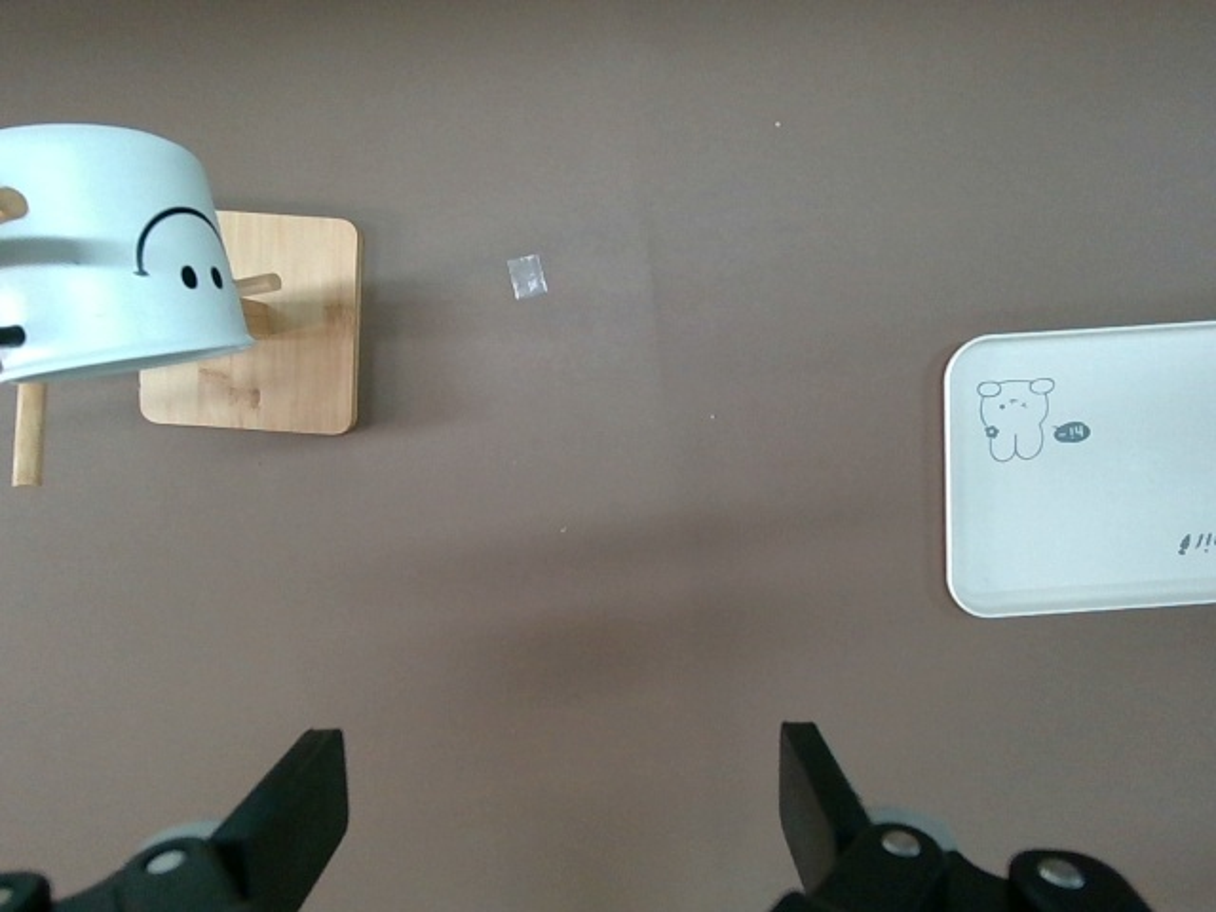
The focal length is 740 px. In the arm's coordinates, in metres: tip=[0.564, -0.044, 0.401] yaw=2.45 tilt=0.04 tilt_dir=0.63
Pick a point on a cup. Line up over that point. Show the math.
Cup: pixel (114, 247)
Where the gripper would land: (606, 478)
Gap right in the picture ~ -0.177 m
Gap up in the picture ~ 0.132 m
Picture right, in the arm's axes = (cos(yaw), sin(yaw)) = (cos(2.45), sin(2.45)) = (-0.770, 0.638)
Picture up, in the arm's axes = (-sin(yaw), cos(yaw)) = (-0.638, -0.770)
Move = gap right * picture right + gap up * picture up = -0.177 * (-0.770, 0.638) + 0.132 * (-0.638, -0.770) = (0.052, -0.215) m
New position = tip + move = (0.564, -0.044) + (0.052, -0.215) = (0.616, -0.259) m
Length of the move = sqrt(0.052**2 + (-0.215)**2) = 0.221 m
Lined up before the move (within 0.02 m)? 0.221 >= 0.02, so no
